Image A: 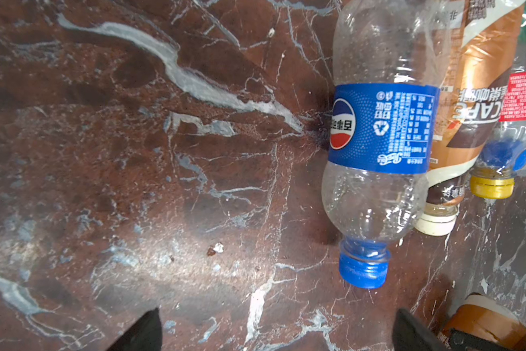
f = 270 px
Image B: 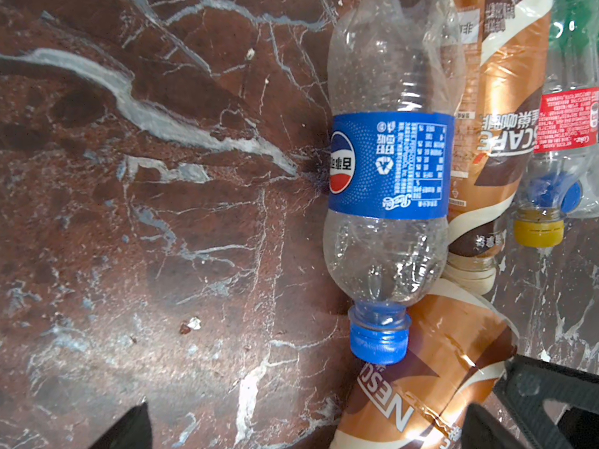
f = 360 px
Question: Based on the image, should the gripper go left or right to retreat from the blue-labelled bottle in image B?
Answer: Left

